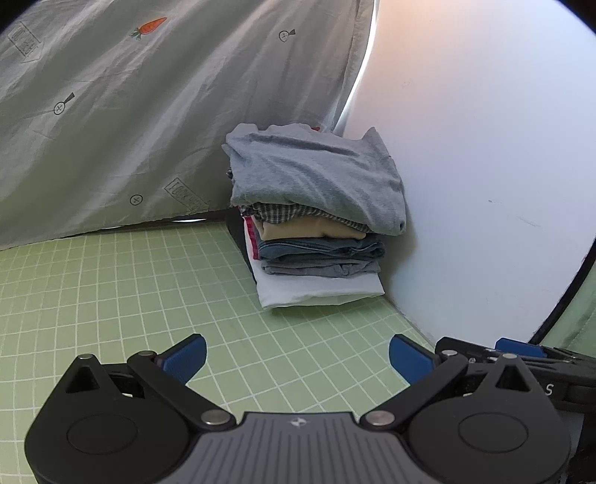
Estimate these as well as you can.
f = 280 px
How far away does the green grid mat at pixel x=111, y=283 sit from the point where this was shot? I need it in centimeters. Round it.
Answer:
I'd say 41 cm.
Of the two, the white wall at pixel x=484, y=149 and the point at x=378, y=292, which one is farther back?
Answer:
The point at x=378, y=292, by depth.
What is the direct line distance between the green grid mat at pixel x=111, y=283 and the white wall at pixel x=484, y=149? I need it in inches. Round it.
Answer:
Somewhere around 27 in.
